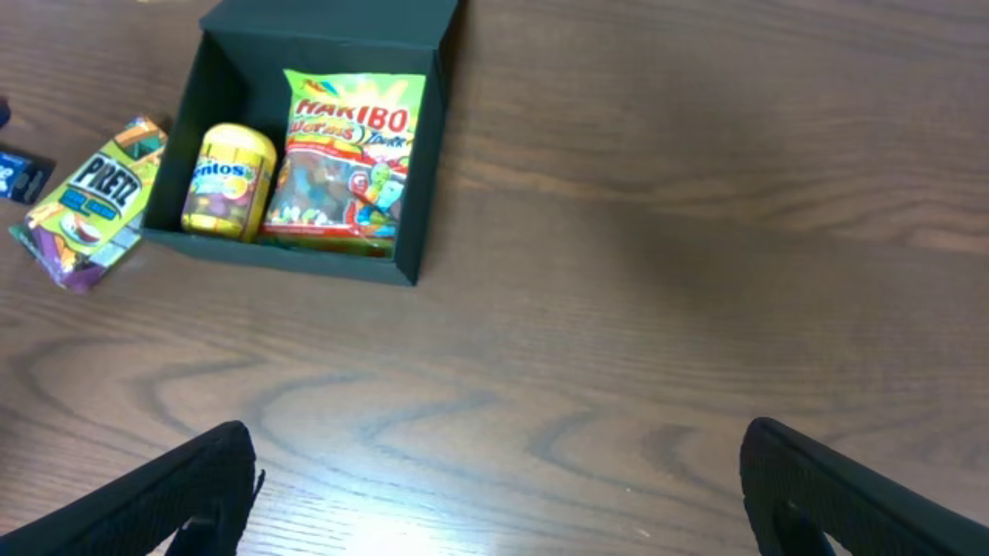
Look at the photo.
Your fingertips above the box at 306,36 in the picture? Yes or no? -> No.
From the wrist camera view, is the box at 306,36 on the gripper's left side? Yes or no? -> Yes.
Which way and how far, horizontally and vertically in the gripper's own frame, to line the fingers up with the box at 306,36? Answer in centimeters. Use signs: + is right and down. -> (-15.0, -8.0)
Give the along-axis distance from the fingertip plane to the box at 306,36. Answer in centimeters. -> 37.3
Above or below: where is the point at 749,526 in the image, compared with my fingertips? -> Below.
